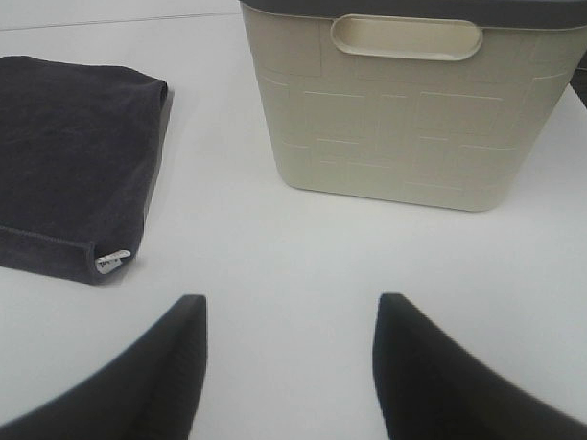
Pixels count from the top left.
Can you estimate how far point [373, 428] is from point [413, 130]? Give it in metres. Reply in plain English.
From point [413, 130] to point [373, 428] it is 0.216m.
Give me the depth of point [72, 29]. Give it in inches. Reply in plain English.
From where the picture was taken, point [72, 29] is about 26.7in away.
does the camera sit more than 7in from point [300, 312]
Yes.
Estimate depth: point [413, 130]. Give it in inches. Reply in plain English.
Point [413, 130] is at a depth of 14.4in.
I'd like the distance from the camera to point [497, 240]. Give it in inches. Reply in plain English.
Along the camera's viewing axis, point [497, 240] is 16.8in out.
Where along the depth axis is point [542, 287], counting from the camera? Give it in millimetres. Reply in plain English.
Point [542, 287] has a depth from the camera of 396mm.
